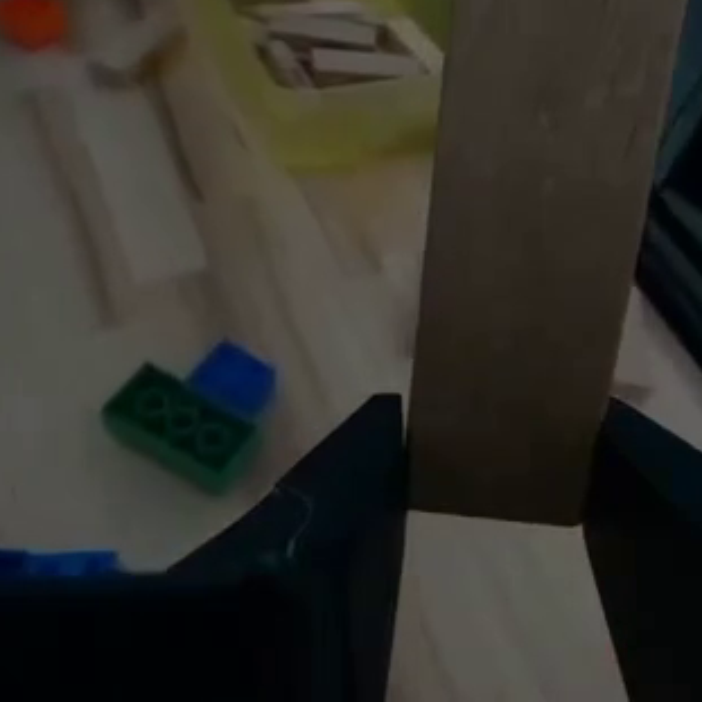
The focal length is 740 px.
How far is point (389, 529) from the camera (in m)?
0.084
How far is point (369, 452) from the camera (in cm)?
8.5
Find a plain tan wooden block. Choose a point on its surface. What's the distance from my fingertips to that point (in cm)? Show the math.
Where the fingertips would meet: pixel (497, 424), depth ≈ 10.9 cm
Plain tan wooden block: pixel (337, 66), depth ≈ 50.2 cm
Ahead = object depth - fingertip depth = 50.2 - 10.9 = 39.3 cm
Right of the fingertips ≈ -7.1 cm
Down from the fingertips ≈ -17.7 cm
Total distance = sqrt(ahead^2 + right^2 + down^2) = sqrt(39.3^2 + (-7.1)^2 + (-17.7)^2) = 43.7 cm
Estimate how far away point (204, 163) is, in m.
0.463
